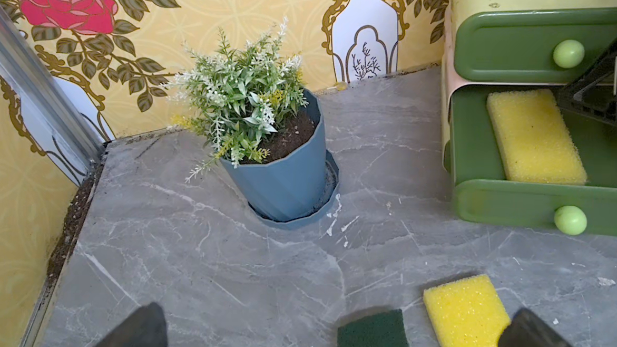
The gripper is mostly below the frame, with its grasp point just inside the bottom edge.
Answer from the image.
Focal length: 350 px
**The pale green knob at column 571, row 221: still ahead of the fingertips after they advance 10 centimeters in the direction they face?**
Yes

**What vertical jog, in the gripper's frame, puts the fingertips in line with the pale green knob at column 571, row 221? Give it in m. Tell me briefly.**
The gripper should go 0.099 meters down.

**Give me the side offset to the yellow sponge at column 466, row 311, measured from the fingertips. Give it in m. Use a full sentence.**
The lateral move that lines the hand up with the yellow sponge at column 466, row 311 is 0.136 meters to the right.

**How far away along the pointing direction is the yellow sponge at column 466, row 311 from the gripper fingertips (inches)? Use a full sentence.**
Along the tool axis, the yellow sponge at column 466, row 311 sits beyond the tool tip by 6.7 inches.

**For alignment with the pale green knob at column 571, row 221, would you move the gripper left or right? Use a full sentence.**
To grasp the pale green knob at column 571, row 221, the jaws have to slide right.

